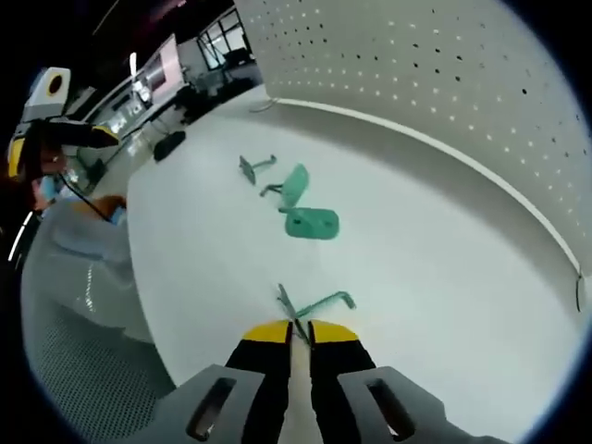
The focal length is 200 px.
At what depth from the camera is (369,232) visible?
0.491ft

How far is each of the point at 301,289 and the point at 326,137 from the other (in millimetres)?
196

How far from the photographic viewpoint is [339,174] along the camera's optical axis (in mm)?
193

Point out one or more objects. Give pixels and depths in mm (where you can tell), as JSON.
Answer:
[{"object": "green hook", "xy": [312, 307], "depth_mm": 126}, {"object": "pegboard", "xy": [436, 65]}, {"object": "table", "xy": [444, 277], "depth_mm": 114}]

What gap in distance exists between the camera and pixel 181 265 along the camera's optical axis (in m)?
0.17

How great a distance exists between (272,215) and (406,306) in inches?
5.41

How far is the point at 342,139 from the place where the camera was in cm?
22.8

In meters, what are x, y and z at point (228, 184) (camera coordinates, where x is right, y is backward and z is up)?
(-0.087, -0.225, 0.055)

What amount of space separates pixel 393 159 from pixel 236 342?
23.1 centimetres

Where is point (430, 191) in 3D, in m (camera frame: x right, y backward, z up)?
(0.127, -0.157, 0.036)

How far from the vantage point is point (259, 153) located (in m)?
0.25

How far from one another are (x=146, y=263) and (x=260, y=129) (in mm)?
265

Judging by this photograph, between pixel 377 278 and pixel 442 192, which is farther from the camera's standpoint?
pixel 442 192

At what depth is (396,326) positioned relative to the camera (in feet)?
0.35

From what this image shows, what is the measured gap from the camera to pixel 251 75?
6.234 ft

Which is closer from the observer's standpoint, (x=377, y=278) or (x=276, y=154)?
(x=377, y=278)

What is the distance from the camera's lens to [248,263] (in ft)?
0.52

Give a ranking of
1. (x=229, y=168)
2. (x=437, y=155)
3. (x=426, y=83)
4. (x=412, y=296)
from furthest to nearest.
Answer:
(x=229, y=168)
(x=437, y=155)
(x=426, y=83)
(x=412, y=296)
